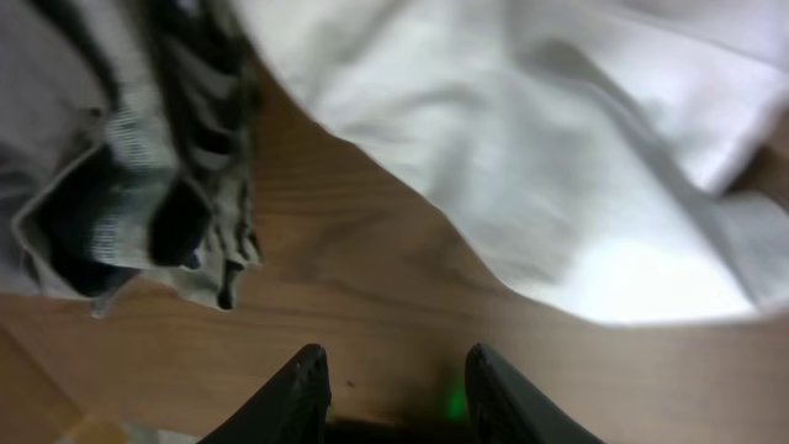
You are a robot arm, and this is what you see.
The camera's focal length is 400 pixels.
Q1. Work out how much the end effector should move sideways and vertically to point at the grey garment at (53, 102). Measure in cm.
A1. Left 16.4 cm / up 4.0 cm

Q2. How far should the end effector advance along its axis to be level with the grey garment at (53, 102) in cm?
A2. 12.4 cm

